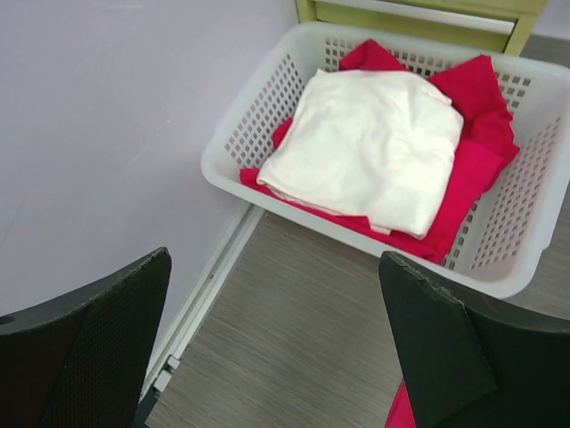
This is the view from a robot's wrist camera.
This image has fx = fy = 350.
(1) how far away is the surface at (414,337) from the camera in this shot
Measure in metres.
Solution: 0.115
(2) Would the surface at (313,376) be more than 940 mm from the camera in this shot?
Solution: No.
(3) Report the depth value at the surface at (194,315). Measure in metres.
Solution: 0.441
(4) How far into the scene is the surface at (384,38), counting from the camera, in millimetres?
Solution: 427
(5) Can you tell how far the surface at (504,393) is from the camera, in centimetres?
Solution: 7.1
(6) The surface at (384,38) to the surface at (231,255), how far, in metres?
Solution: 0.334
